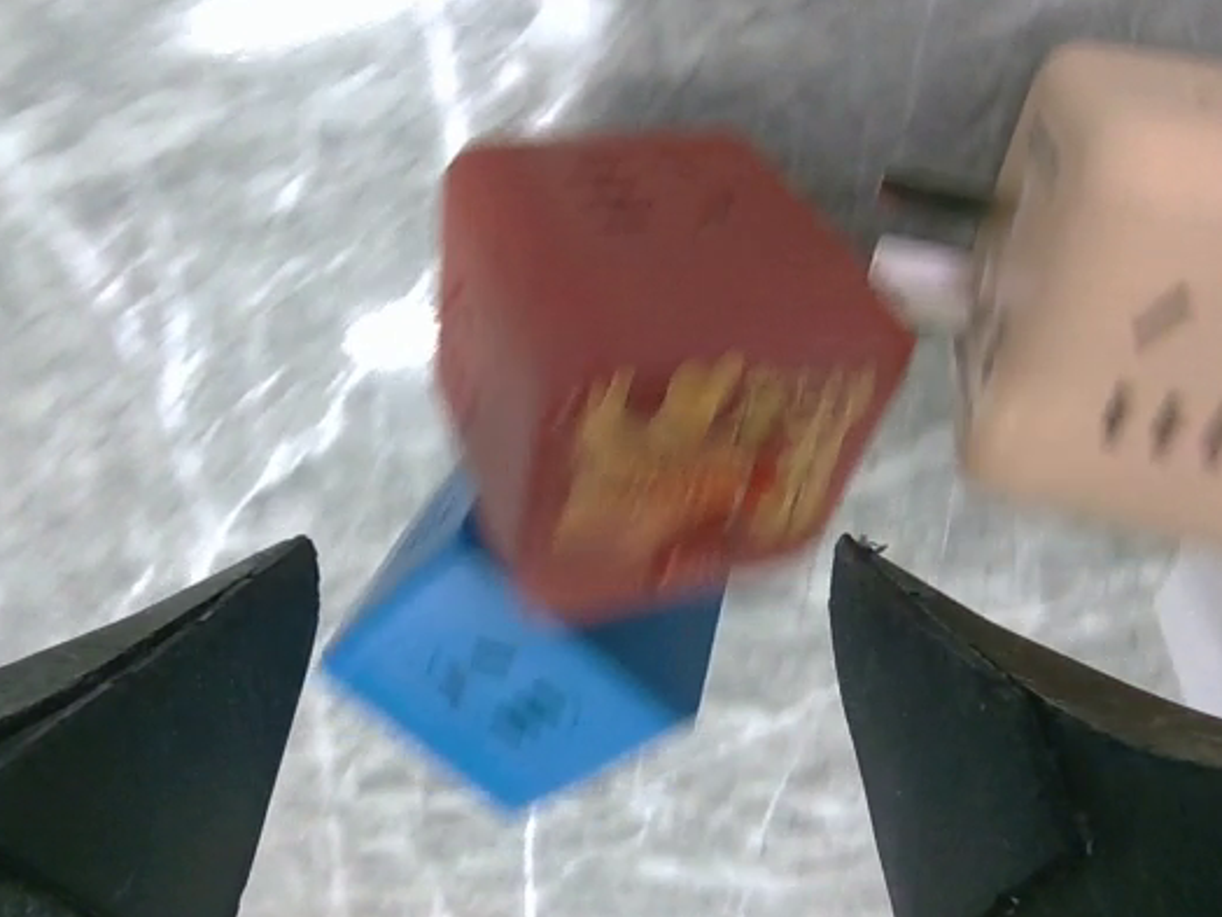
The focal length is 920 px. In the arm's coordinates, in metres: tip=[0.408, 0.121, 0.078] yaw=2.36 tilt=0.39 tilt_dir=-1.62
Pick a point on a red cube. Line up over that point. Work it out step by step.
Red cube: at (654, 365)
Where the gripper would land: (568, 564)
Gap right in the image ~ 0.015 m
Gap up in the image ~ 0.044 m
Image right, in the arm's axes = (cos(yaw), sin(yaw)) = (cos(2.36), sin(2.36)) = (-0.710, 0.704)
Image up, in the arm's axes = (-sin(yaw), cos(yaw)) = (-0.704, -0.710)
Move = gap right * image right + gap up * image up = 0.015 * (-0.710, 0.704) + 0.044 * (-0.704, -0.710) = (-0.042, -0.021) m
Goal = tip + move = (0.408, 0.121) + (-0.042, -0.021) = (0.366, 0.100) m
Length of the move = sqrt((-0.042)**2 + (-0.021)**2) = 0.047 m
Lined up before moving (within 0.02 m)? 0.047 >= 0.02, so no
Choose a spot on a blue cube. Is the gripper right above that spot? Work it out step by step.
Blue cube: at (502, 703)
Where the gripper would land: (568, 564)
Gap right in the image ~ -0.016 m
Gap up in the image ~ -0.043 m
Image right, in the arm's axes = (cos(yaw), sin(yaw)) = (cos(2.36), sin(2.36)) = (-0.710, 0.704)
Image up, in the arm's axes = (-sin(yaw), cos(yaw)) = (-0.704, -0.710)
Move = gap right * image right + gap up * image up = -0.016 * (-0.710, 0.704) + (-0.043) * (-0.704, -0.710) = (0.042, 0.019) m
Goal = tip + move = (0.408, 0.121) + (0.042, 0.019) = (0.450, 0.140) m
Length of the move = sqrt(0.042**2 + 0.019**2) = 0.046 m
Lined up (within 0.02 m)? 0.046 >= 0.02, so no
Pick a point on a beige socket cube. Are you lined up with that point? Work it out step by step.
Beige socket cube: at (1155, 316)
Where the gripper would land: (568, 564)
Gap right in the image ~ 0.073 m
Gap up in the image ~ 0.050 m
Image right, in the arm's axes = (cos(yaw), sin(yaw)) = (cos(2.36), sin(2.36)) = (-0.710, 0.704)
Image up, in the arm's axes = (-sin(yaw), cos(yaw)) = (-0.704, -0.710)
Move = gap right * image right + gap up * image up = 0.073 * (-0.710, 0.704) + 0.050 * (-0.704, -0.710) = (-0.087, 0.016) m
Goal = tip + move = (0.408, 0.121) + (-0.087, 0.016) = (0.321, 0.137) m
Length of the move = sqrt((-0.087)**2 + 0.016**2) = 0.088 m
Lined up (within 0.02 m)? 0.088 >= 0.02, so no
